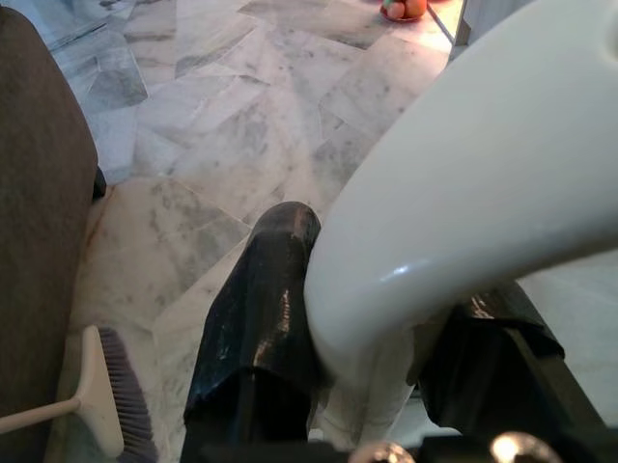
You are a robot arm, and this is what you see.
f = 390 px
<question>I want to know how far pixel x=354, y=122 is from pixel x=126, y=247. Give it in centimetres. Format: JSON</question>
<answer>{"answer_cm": 70.0}</answer>
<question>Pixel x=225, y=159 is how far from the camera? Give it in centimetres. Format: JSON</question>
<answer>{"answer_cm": 109.4}</answer>
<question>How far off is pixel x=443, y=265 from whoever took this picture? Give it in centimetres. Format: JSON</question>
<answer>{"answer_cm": 6.6}</answer>
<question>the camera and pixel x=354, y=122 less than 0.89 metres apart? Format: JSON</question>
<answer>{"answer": false}</answer>
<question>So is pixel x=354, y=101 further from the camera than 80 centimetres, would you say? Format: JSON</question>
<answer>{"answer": true}</answer>
